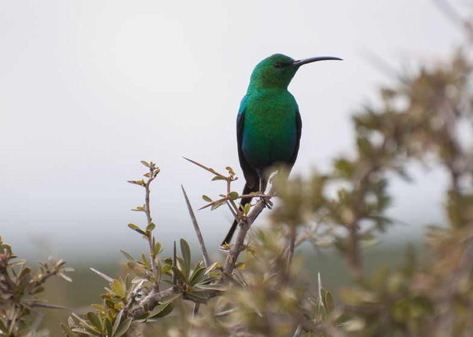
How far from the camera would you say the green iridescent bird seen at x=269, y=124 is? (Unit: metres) 0.471m or so.
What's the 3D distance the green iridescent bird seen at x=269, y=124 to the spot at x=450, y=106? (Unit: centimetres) Around 26.0cm.
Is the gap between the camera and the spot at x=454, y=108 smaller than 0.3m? Yep
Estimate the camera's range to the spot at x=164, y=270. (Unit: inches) The spot at x=164, y=270 sits about 11.2in away.
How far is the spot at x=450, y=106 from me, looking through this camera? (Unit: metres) I'd say 0.216m.
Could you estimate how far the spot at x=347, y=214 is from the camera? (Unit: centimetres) It's roughly 21.8cm from the lens.
